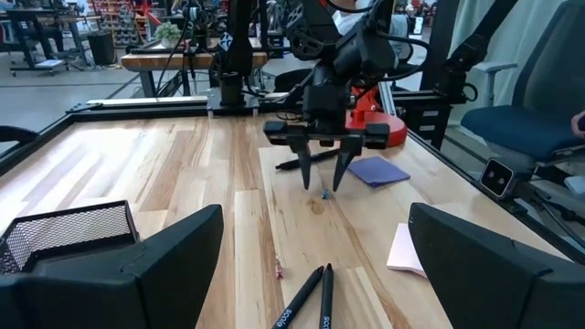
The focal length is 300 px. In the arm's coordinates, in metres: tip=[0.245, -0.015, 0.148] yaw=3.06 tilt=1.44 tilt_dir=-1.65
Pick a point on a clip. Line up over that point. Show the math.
Clip: at (324, 193)
Where the gripper would land: below the picture
Error right in the picture ≈ 0.033 m
Error up in the picture ≈ 0.280 m
Picture right, in the arm's axes = (cos(yaw), sin(yaw)) = (cos(3.06), sin(3.06)) = (-0.997, 0.082)
Picture up, in the arm's axes = (-sin(yaw), cos(yaw)) = (-0.082, -0.997)
Move = error right × picture right + error up × picture up = 0.033 × (-0.997, 0.082) + 0.280 × (-0.082, -0.997) = (-0.056, -0.276) m
Goal = tip + move = (0.245, -0.015) + (-0.056, -0.276) = (0.189, -0.291) m
Length of the move = √((-0.056)² + (-0.276)²) = 0.282 m
Lined up before the move (within 0.02 m)? 0.282 ≥ 0.02, so no
